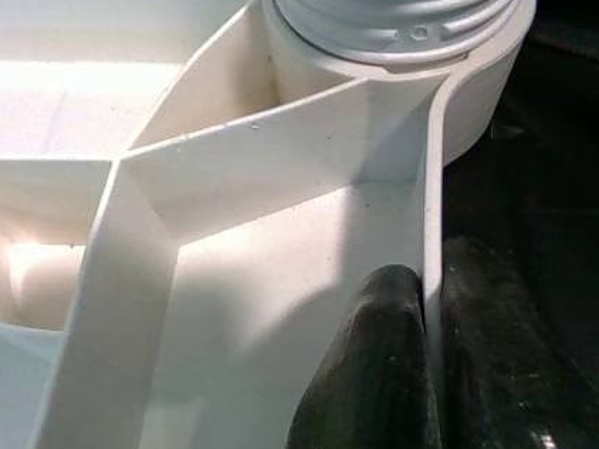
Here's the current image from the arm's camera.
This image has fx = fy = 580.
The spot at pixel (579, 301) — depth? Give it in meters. ~0.119 m.
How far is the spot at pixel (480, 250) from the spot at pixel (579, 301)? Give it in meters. ~0.047 m.
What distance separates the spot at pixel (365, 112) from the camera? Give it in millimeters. ~121 mm.
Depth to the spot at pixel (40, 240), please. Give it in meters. ~0.160 m.
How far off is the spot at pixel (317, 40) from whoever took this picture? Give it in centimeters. ~12.0 cm.
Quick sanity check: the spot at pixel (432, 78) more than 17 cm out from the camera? Nope.
